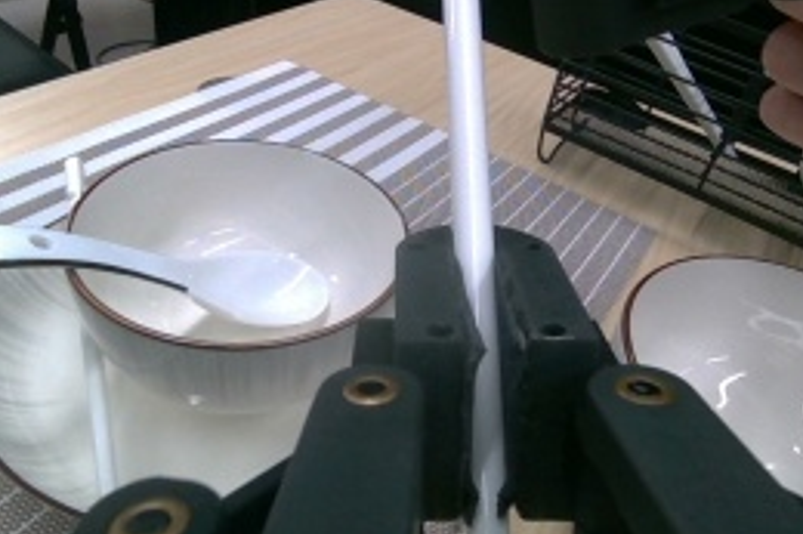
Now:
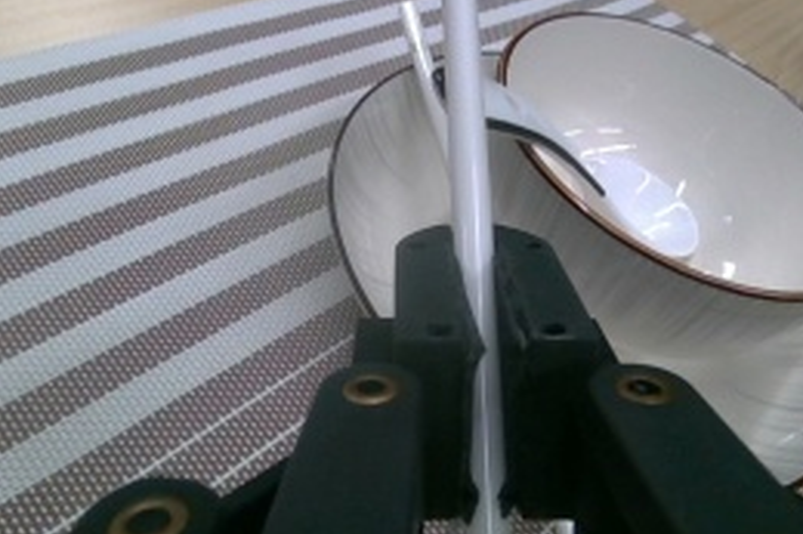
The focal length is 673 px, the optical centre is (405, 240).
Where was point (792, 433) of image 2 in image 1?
hidden
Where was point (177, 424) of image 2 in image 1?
out of view
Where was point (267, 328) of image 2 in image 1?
out of view
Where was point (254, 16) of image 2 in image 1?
out of view
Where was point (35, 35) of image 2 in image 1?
out of view
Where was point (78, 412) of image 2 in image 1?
out of view
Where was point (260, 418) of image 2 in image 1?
out of view
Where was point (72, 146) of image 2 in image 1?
out of view
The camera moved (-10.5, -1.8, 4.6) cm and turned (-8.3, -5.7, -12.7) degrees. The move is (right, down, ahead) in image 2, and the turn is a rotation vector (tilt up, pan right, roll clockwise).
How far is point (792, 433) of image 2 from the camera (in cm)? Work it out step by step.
Same point in image 1: hidden, so can't triangulate
Depth by eye ≈ 19.7 cm
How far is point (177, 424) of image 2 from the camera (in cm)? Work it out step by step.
Same point in image 1: out of view, so can't triangulate
Depth by eye ≈ 17.2 cm
